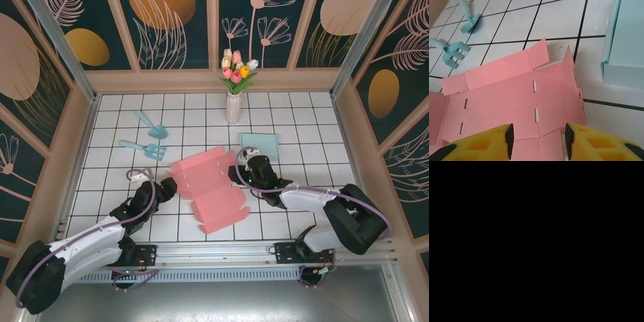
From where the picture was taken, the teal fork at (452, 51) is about 35 centimetres away.
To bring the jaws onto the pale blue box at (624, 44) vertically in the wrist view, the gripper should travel 5 centimetres up.
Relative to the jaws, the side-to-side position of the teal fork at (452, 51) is 22 centimetres to the left.
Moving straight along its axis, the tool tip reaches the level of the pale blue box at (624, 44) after 7 centimetres.
